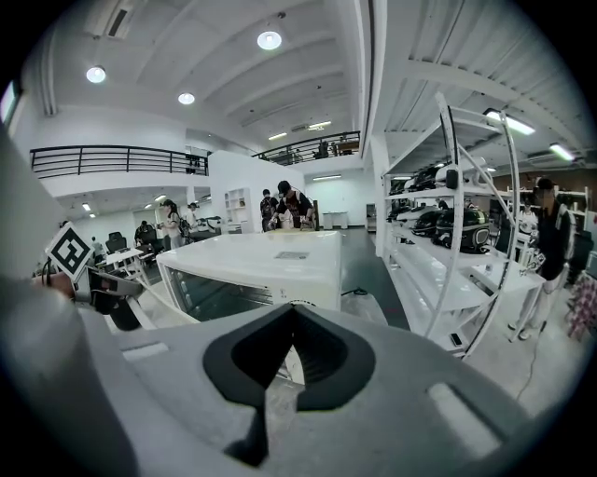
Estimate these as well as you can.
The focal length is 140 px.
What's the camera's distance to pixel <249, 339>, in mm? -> ~61 millimetres.
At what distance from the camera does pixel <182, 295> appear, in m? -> ~0.305 metres.
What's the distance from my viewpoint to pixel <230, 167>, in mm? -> ~4311 millimetres.
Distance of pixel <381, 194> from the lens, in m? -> ~2.297 metres.
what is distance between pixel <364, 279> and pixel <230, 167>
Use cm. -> ~501.4 centimetres.
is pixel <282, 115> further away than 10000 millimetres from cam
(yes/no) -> No.
